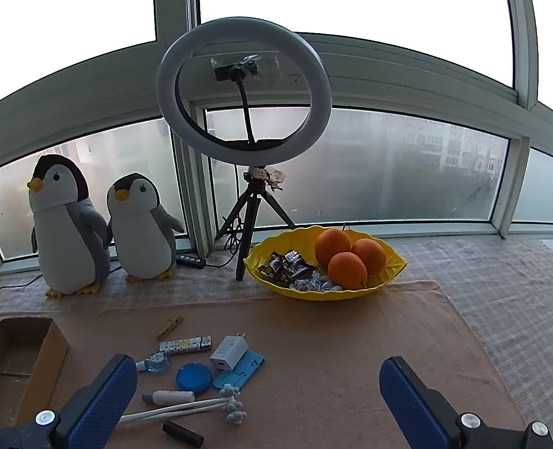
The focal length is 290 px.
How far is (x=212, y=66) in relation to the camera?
0.436 m

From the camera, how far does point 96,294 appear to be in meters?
0.507

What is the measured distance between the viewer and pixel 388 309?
47.2cm

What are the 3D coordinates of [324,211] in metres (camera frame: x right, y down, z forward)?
(0.115, -0.032, 0.692)

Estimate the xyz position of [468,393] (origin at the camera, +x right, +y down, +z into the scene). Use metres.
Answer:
(0.290, 0.228, 0.299)

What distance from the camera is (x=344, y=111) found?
58.7cm

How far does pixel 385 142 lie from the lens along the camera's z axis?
24.77 inches

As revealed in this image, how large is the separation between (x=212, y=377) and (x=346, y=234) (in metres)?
0.369

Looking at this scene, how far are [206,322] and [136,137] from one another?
0.404 metres

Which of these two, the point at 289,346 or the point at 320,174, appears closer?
the point at 289,346

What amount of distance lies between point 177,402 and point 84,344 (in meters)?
0.224

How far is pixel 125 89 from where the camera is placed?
0.436 meters

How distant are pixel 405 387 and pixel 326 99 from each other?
14.20 inches

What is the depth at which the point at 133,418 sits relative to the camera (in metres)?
0.262

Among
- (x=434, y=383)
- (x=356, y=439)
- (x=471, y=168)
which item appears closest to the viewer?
(x=356, y=439)

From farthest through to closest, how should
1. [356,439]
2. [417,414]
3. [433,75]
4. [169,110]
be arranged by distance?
[433,75]
[169,110]
[356,439]
[417,414]

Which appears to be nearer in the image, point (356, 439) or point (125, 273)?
point (356, 439)

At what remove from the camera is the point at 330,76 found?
0.482 m

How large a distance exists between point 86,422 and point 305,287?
1.501 feet

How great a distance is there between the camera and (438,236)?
0.716m

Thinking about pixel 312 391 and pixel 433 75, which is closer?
pixel 312 391

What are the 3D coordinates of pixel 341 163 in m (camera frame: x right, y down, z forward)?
(0.149, -0.142, 0.642)

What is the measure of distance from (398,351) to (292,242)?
0.305 metres
